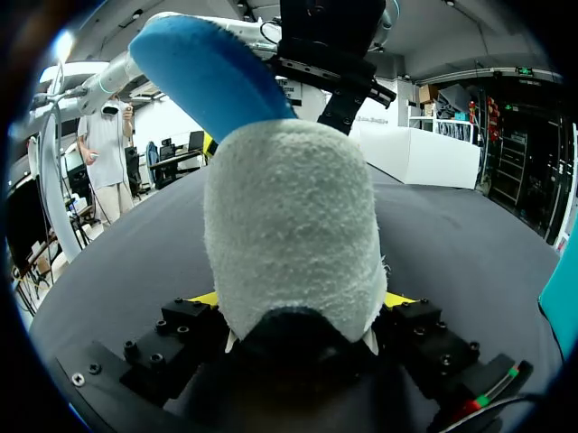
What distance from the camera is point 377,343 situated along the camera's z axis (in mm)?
68

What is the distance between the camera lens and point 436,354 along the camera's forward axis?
0.128ft

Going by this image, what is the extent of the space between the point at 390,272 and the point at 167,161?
6.634ft

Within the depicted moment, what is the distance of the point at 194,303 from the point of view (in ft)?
0.244

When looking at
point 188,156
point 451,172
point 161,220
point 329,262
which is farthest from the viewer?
point 188,156

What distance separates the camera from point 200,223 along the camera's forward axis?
0.252 metres

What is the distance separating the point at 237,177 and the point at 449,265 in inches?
8.30

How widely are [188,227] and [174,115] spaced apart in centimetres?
555.7

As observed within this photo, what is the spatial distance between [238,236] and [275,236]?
12 millimetres

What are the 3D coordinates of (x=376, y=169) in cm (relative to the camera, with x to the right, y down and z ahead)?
(23.6, -17.0, 56.1)

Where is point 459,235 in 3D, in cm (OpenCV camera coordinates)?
(22.3, 2.0, 20.2)

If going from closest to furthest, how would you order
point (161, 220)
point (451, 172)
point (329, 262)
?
point (329, 262), point (161, 220), point (451, 172)

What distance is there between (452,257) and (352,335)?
0.184 meters

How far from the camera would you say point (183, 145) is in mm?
4065

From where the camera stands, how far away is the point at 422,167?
0.389m

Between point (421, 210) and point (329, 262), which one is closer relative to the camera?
point (329, 262)

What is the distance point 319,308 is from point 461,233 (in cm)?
27.7

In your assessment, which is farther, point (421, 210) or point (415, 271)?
point (421, 210)

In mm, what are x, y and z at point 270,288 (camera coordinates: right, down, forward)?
(-10, 21, 56)

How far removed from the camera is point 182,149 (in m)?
4.087

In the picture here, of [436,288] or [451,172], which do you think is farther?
[451,172]

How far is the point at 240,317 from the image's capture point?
61mm

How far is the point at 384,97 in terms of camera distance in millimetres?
110
